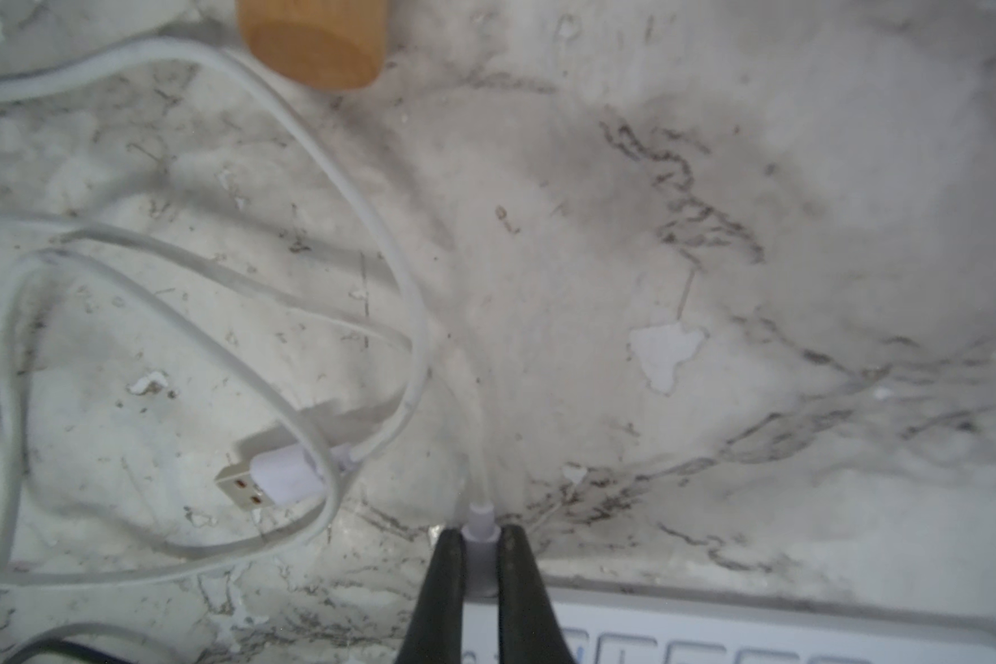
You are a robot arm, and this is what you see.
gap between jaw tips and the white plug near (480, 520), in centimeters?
0.8 cm
